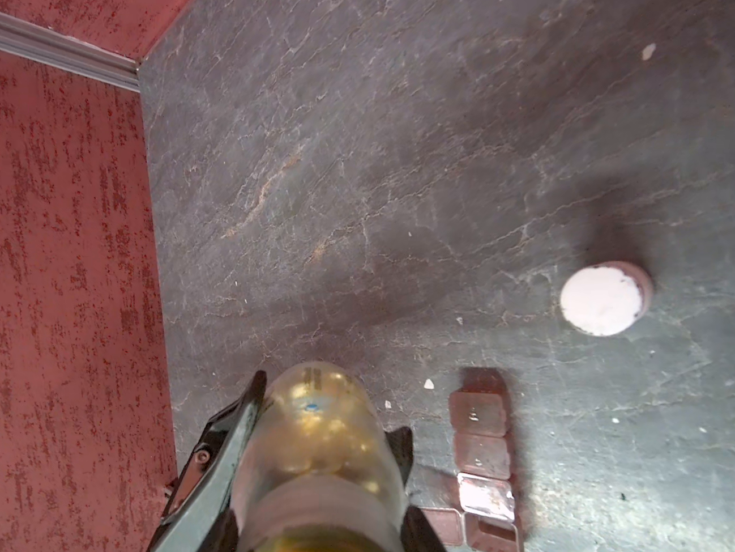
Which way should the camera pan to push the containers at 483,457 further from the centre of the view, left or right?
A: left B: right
A
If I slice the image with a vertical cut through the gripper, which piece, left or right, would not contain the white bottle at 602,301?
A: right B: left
B
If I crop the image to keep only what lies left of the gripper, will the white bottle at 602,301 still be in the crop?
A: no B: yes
A
